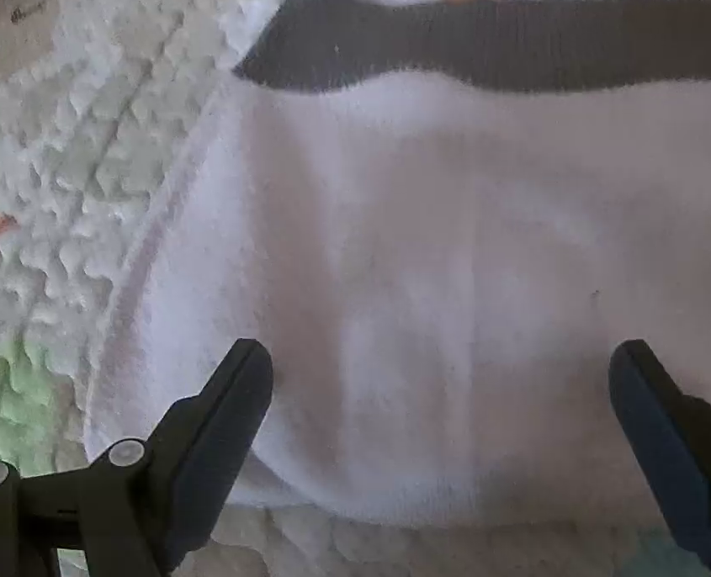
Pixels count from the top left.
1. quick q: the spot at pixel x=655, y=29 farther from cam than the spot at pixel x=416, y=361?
yep
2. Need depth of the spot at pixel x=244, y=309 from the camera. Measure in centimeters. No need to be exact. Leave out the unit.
15
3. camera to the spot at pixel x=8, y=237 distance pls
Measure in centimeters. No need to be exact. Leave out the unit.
23
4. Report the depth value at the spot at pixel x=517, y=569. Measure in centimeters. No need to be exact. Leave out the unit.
13
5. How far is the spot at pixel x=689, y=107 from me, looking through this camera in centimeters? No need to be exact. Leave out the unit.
16
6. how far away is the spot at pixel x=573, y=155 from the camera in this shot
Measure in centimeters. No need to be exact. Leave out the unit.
16
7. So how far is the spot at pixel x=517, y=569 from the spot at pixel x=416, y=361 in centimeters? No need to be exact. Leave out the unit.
7
